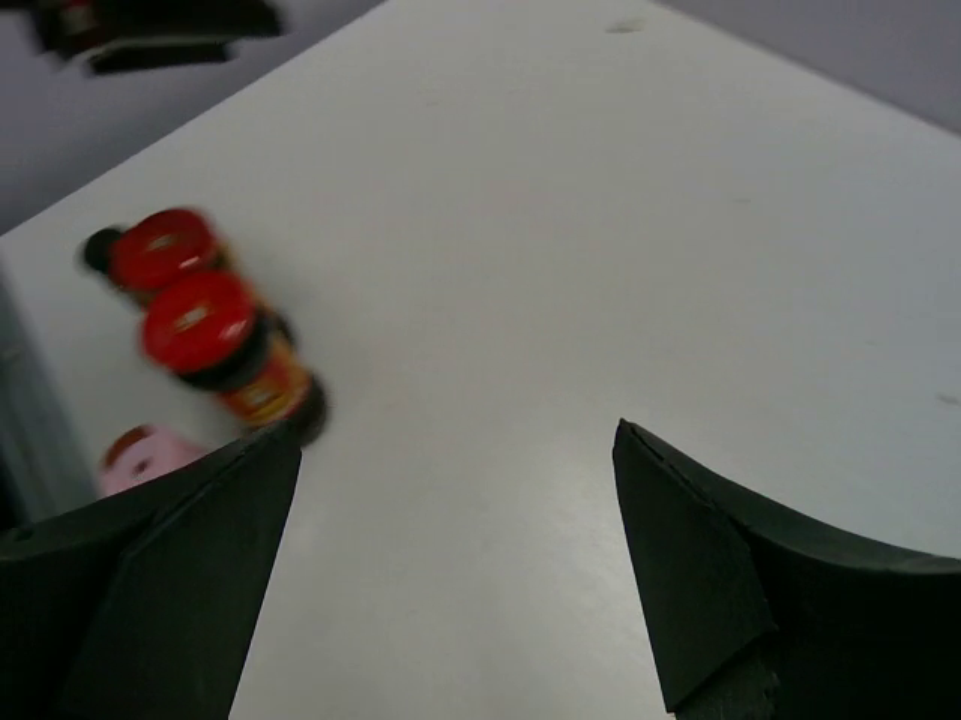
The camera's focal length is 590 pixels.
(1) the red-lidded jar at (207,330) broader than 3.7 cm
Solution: Yes
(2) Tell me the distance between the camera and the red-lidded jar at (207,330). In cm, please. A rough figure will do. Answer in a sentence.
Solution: The camera is 33 cm from the red-lidded jar at (207,330).
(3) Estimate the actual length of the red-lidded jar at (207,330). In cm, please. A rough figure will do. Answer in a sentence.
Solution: My estimate is 14 cm.
